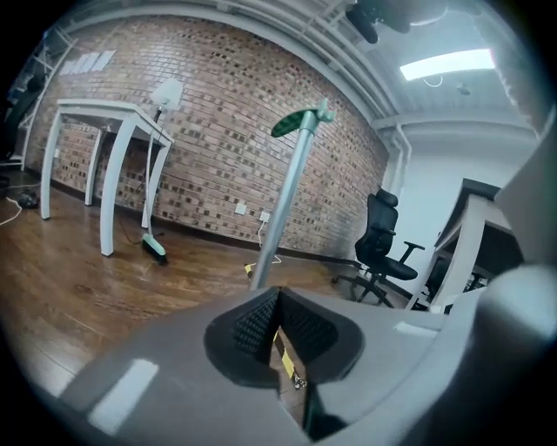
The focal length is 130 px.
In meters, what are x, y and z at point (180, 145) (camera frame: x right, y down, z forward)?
(-0.821, -0.651, 0.865)

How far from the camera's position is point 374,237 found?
1142 millimetres

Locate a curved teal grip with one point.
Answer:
(301,122)

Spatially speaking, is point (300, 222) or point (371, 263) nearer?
point (371, 263)

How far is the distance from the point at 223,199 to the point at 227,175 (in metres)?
0.215

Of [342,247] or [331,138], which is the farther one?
[342,247]

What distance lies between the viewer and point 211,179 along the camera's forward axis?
105.0 centimetres

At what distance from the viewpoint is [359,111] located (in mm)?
1480

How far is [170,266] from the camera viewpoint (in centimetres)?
62.3

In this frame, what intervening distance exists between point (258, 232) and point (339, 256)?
1488 mm

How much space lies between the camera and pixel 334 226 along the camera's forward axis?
70.72 inches

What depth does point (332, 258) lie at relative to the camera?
196.5 centimetres

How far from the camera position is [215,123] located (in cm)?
92.0

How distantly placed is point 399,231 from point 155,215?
310.0cm

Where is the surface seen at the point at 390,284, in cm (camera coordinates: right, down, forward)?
(186.3, 102.1, 167.6)

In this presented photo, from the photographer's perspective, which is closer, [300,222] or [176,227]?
[176,227]

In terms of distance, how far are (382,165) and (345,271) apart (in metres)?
2.052

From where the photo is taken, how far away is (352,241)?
208.9 centimetres

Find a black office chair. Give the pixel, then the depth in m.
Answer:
(384, 245), 1.192 m
